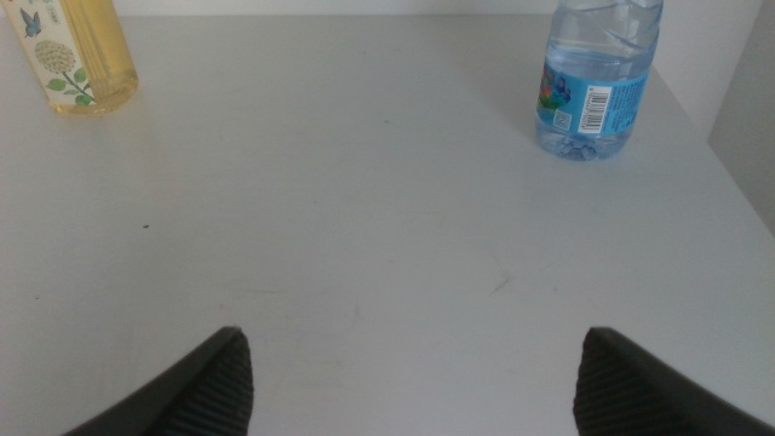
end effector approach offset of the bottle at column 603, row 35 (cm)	23.4
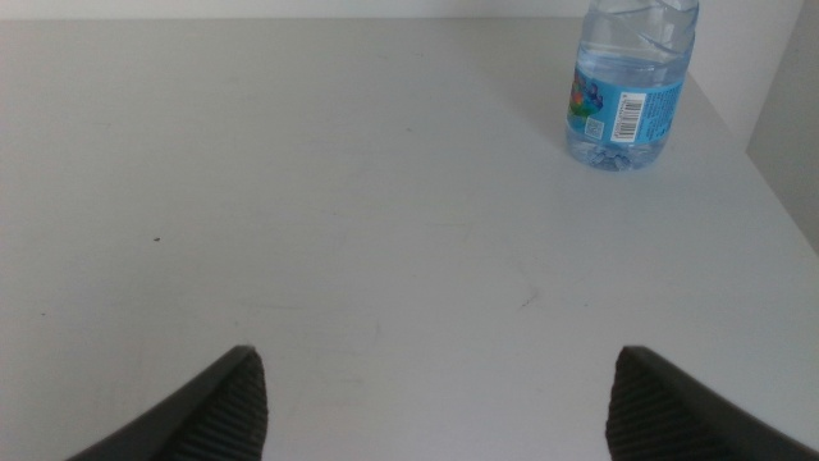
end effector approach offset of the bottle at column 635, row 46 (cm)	23.7
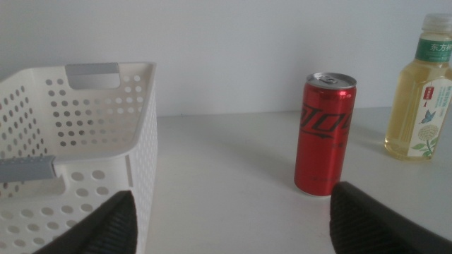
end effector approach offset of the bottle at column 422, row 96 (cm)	32.5
